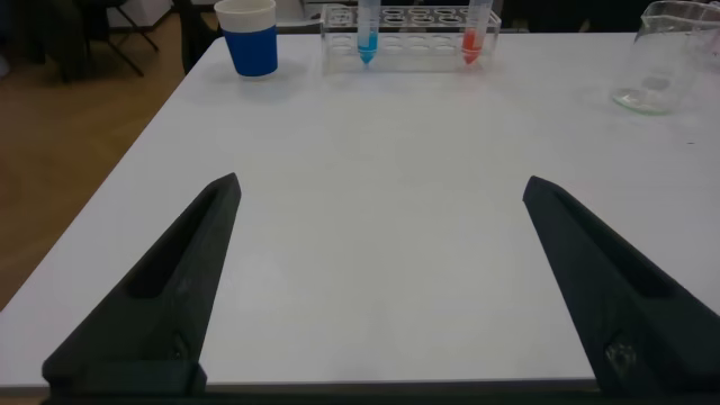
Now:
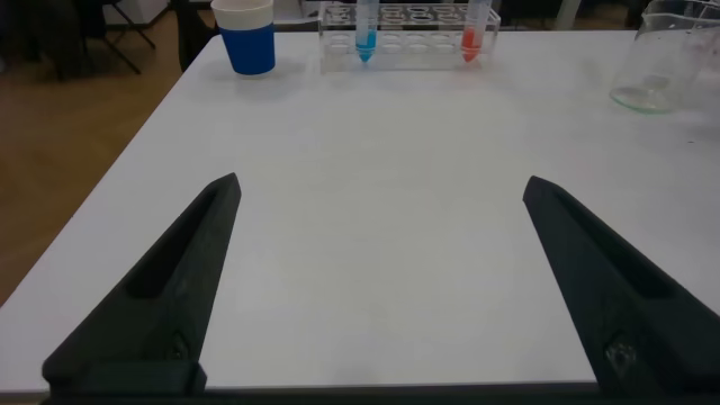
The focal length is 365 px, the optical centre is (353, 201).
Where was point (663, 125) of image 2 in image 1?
[663, 126]
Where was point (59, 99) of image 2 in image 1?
[62, 101]
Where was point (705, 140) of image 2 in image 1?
[706, 141]
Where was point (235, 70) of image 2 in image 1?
[238, 72]
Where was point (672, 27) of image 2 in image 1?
[671, 29]
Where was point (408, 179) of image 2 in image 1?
[409, 180]
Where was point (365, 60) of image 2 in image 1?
[366, 61]
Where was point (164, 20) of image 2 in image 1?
[168, 23]
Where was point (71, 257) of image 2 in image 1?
[75, 256]
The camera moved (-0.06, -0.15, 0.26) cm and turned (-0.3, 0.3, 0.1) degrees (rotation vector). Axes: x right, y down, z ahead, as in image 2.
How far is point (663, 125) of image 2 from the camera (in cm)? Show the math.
Same point in image 1: (663, 126)
Lens distortion: small
With the camera's turn undone = (663, 126) rotated by (0.3, -0.3, -0.1) degrees = (660, 124)
Disparity in x = 660 − 663 = -3 px, too small to triangulate
Depth by eye ≈ 41.1 cm
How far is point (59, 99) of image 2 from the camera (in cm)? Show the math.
Same point in image 1: (62, 101)
Lens distortion: small
With the camera's turn undone = (62, 101) rotated by (0.3, -0.3, -0.1) degrees = (58, 99)
Disparity in x = 58 − 59 = -1 px, too small to triangulate
Depth by eye ≈ 193.3 cm
